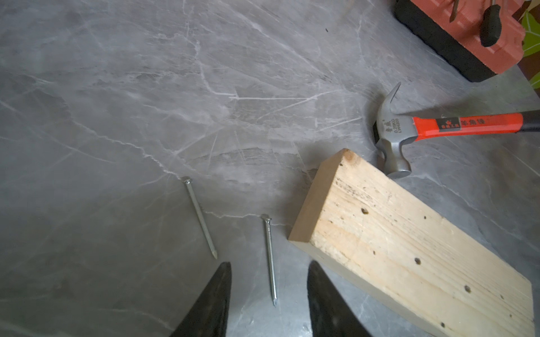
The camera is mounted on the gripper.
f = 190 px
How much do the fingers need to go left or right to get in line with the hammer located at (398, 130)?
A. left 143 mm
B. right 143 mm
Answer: B
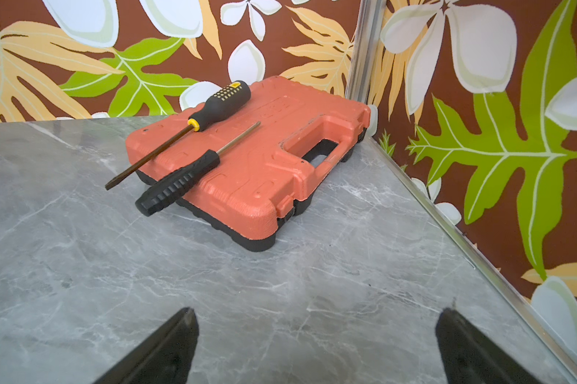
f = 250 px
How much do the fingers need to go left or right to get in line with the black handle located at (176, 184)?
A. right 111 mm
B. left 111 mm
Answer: B
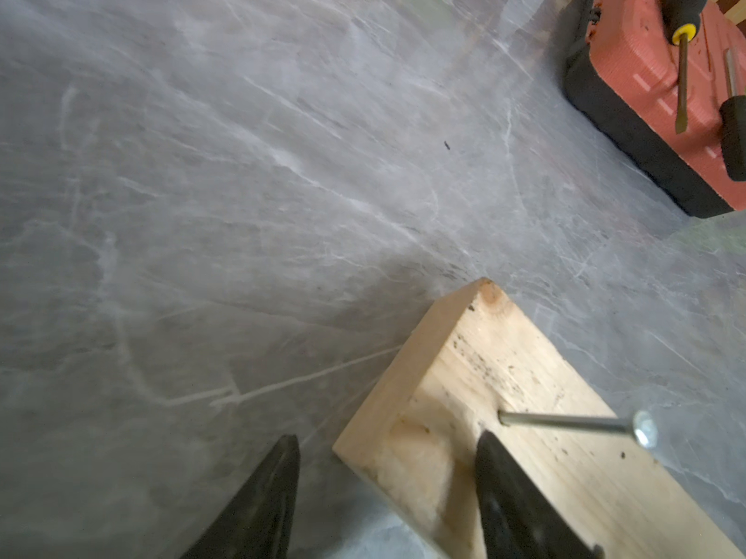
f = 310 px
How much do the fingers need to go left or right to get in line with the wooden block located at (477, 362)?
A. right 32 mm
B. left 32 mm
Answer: A
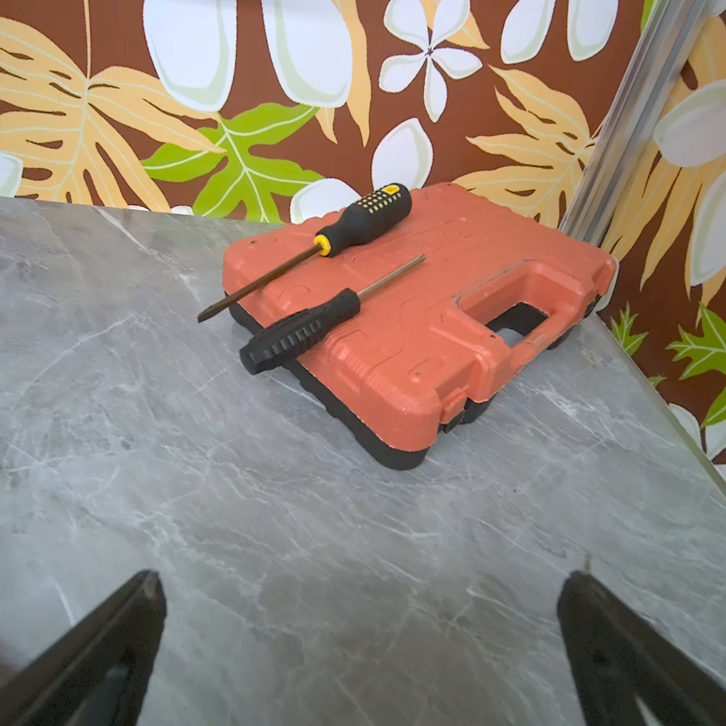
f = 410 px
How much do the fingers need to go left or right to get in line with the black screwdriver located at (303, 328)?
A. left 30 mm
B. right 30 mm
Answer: A
